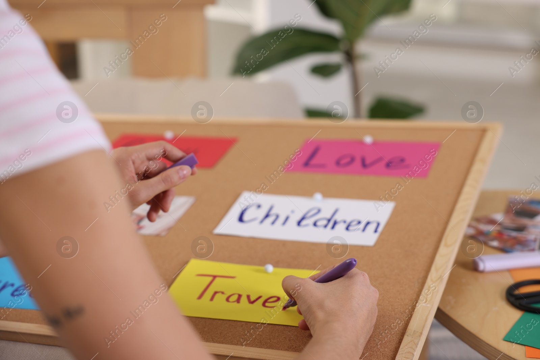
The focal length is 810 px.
* **depth order the green leaf at <281, 48> vs the pink note card at <367, 158> - farther:** the green leaf
* **the pink note card at <367, 158> end-to-end length:** 189 mm
* **max dimension of the white note card at <304, 218>:** 199 mm
